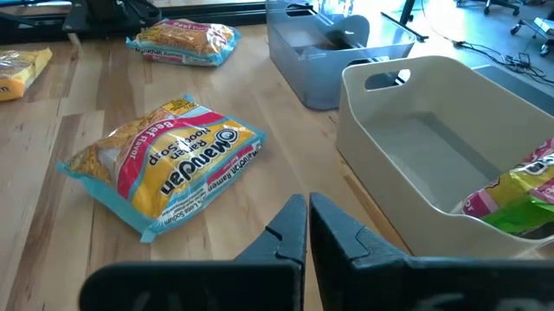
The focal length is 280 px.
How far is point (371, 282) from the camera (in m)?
0.047
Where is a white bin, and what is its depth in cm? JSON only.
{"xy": [437, 132], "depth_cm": 32.3}
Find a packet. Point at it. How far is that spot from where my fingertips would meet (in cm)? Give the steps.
Where the fingertips would meet: at (309, 203), depth ≈ 10.9 cm
Packet: at (157, 169), depth ≈ 21.8 cm
Ahead = object depth - fingertip depth = 21.8 - 10.9 = 10.9 cm
Right of the fingertips ≈ -10.8 cm
Down from the fingertips ≈ -0.8 cm
Total distance = √(ahead² + right² + down²) = √(10.9² + (-10.8)² + (-0.8)²) = 15.4 cm
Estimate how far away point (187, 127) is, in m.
0.259
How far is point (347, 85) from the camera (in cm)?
27.1
